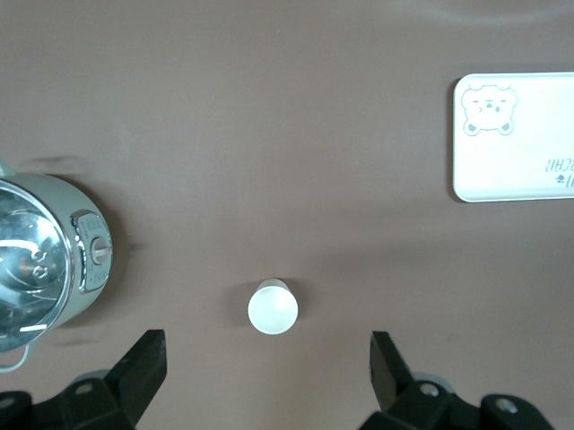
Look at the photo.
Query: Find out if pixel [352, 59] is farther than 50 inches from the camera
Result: no
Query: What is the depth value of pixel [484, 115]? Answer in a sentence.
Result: The depth is 24.0 inches.
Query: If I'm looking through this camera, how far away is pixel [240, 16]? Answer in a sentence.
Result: Its depth is about 22.6 inches.
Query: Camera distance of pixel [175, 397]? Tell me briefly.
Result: Depth: 24.6 inches.
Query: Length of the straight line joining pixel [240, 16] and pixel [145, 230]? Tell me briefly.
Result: Best guess: 15.5 inches.
